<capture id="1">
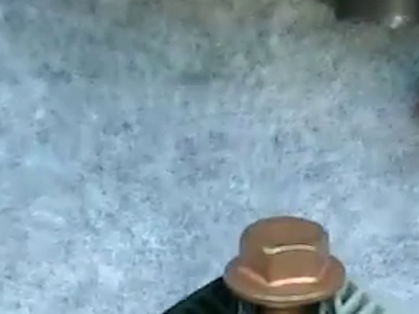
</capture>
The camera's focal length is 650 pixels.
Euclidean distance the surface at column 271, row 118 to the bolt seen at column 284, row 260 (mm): 38
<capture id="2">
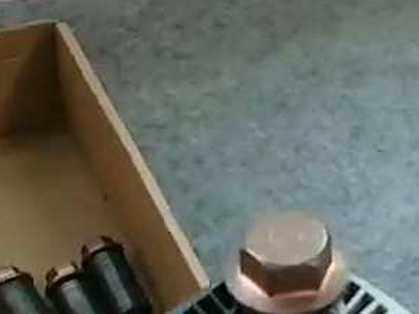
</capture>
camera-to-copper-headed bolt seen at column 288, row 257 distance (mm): 103
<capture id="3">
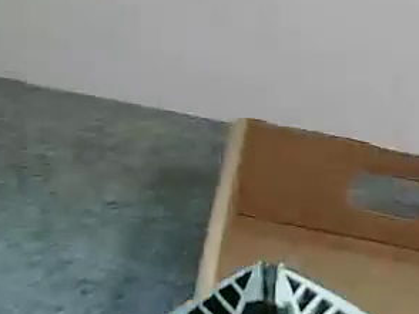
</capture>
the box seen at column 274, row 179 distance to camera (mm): 364
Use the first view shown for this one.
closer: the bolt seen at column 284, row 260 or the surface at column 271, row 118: bolt seen at column 284, row 260
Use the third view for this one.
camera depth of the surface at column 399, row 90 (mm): 428
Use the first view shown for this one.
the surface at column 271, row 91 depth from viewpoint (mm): 133
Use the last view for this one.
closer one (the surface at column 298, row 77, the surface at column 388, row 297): surface at column 388, row 297
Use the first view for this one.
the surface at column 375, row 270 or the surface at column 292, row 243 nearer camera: surface at column 292, row 243
